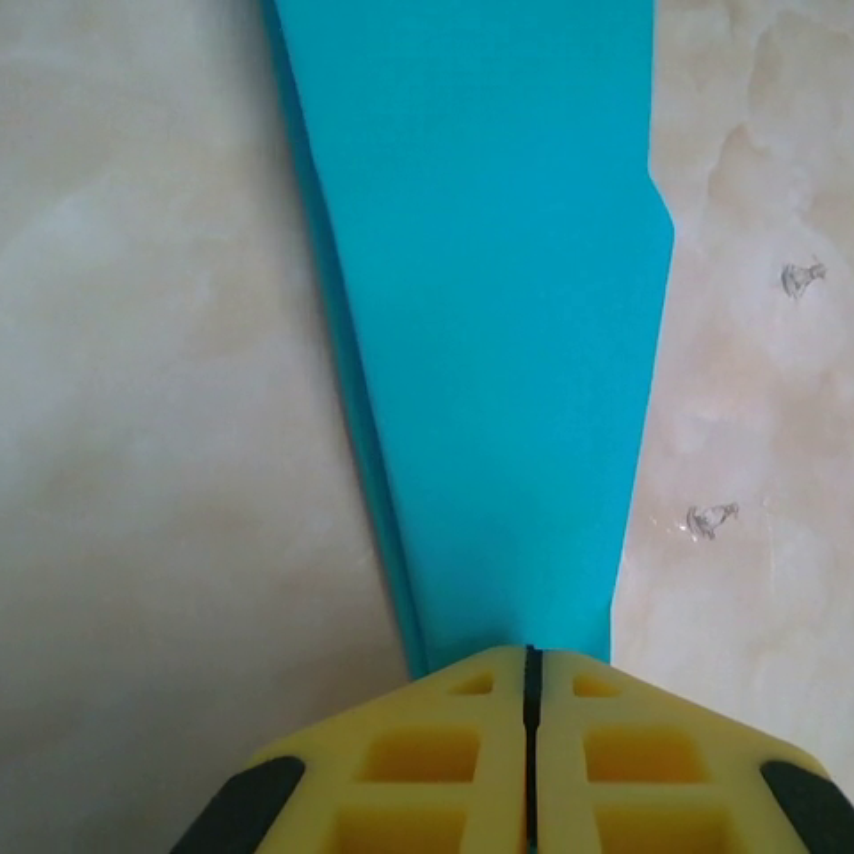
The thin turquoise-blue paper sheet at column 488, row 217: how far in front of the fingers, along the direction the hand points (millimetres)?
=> 32 millimetres
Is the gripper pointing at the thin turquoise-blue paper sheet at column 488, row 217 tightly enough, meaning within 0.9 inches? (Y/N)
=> N
